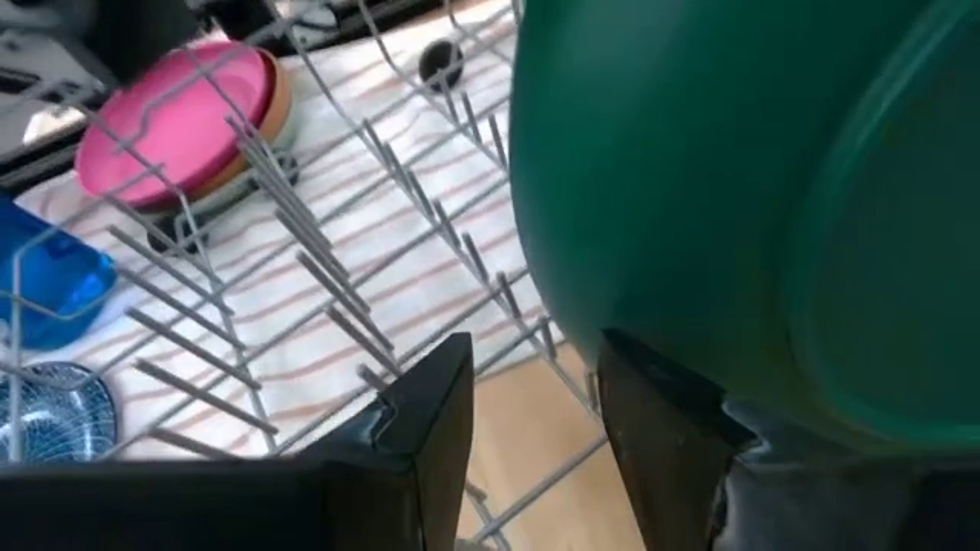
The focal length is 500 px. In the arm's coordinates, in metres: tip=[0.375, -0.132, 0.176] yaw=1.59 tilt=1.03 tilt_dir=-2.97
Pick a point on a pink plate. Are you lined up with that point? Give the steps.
Pink plate: at (186, 143)
Going straight down, the gripper lands at: (598, 520)
Error right in the picture ~ -0.299 m
Error up in the picture ~ 0.292 m
Picture right, in the arm's axes = (cos(yaw), sin(yaw)) = (cos(1.59), sin(1.59)) = (-0.019, 1.000)
Picture up, in the arm's axes = (-sin(yaw), cos(yaw)) = (-1.000, -0.019)
Move = error right * picture right + error up * picture up = -0.299 * (-0.019, 1.000) + 0.292 * (-1.000, -0.019) = (-0.286, -0.305) m
New position = tip + move = (0.375, -0.132) + (-0.286, -0.305) = (0.089, -0.437) m
Length of the move = sqrt((-0.286)**2 + (-0.305)**2) = 0.418 m
Lined up (within 0.02 m)? 0.418 >= 0.02, so no
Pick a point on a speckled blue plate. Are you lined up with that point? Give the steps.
Speckled blue plate: at (69, 429)
Going straight down, the gripper lands at: (598, 520)
Error right in the picture ~ -0.349 m
Error up in the picture ~ 0.070 m
Picture right, in the arm's axes = (cos(yaw), sin(yaw)) = (cos(1.59), sin(1.59)) = (-0.019, 1.000)
Picture up, in the arm's axes = (-sin(yaw), cos(yaw)) = (-1.000, -0.019)
Move = error right * picture right + error up * picture up = -0.349 * (-0.019, 1.000) + 0.070 * (-1.000, -0.019) = (-0.063, -0.350) m
New position = tip + move = (0.375, -0.132) + (-0.063, -0.350) = (0.312, -0.482) m
Length of the move = sqrt((-0.063)**2 + (-0.350)**2) = 0.356 m
Lined up (within 0.02 m)? 0.356 >= 0.02, so no
